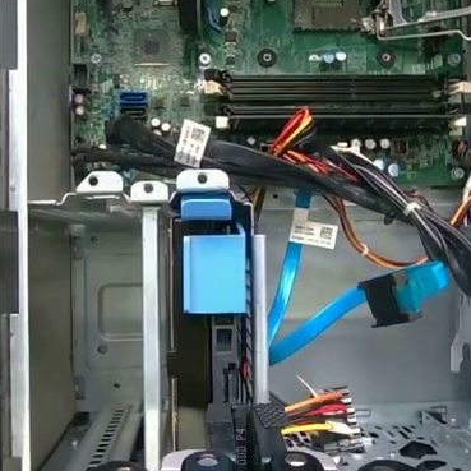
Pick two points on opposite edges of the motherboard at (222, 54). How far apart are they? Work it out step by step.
Real span ≈ 24.2 cm
Endpoints: (73, 54), (462, 54)
Apparent span = 462 - 73 = 389 px
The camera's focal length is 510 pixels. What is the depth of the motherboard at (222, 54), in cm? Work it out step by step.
Depth = focal length × real span / apparent span = 510 × 24.2 / 389 = 31.7 cm
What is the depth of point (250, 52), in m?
0.312
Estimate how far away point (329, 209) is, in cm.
30.6
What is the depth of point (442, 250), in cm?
24.4
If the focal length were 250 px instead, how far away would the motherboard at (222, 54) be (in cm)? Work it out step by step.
Depth = focal length × real span / apparent span = 250 × 24.2 / 389 = 15.6 cm
